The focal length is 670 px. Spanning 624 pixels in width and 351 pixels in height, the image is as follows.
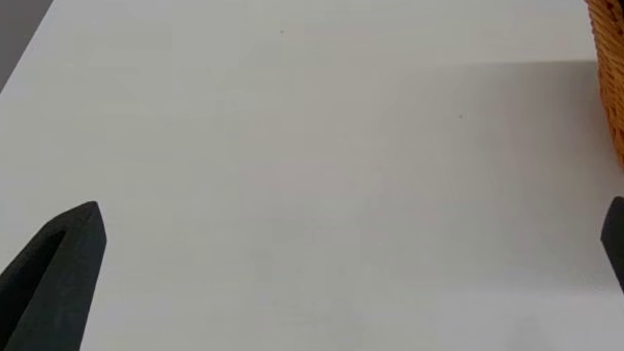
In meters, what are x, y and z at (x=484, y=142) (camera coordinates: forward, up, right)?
(0.439, 0.020, 0.112)

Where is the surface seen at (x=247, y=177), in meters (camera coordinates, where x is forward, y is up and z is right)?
(0.424, -0.002, -0.041)

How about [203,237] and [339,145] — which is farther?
[339,145]

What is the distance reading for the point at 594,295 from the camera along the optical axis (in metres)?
0.340

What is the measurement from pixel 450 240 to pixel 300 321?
10.0 centimetres

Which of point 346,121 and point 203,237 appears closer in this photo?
point 203,237

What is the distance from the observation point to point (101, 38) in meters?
0.560

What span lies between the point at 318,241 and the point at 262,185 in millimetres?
60

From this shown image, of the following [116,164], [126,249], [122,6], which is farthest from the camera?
[122,6]

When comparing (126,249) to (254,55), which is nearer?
(126,249)

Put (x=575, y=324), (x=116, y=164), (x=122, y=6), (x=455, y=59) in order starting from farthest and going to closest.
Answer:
(x=122, y=6) > (x=455, y=59) > (x=116, y=164) > (x=575, y=324)

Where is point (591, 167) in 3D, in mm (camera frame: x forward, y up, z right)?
(417, 4, 174)

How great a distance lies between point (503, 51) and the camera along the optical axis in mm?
521

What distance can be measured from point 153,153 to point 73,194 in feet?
0.190

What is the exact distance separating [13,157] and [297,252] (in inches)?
8.38

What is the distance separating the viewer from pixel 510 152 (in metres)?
0.431

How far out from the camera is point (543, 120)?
454mm

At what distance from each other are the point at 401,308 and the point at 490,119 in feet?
0.577

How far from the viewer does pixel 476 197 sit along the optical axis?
40.0 centimetres

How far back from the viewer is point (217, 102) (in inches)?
19.08

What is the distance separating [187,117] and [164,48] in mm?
98

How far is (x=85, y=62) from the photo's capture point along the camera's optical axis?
0.533 m

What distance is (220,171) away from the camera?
42.9 centimetres
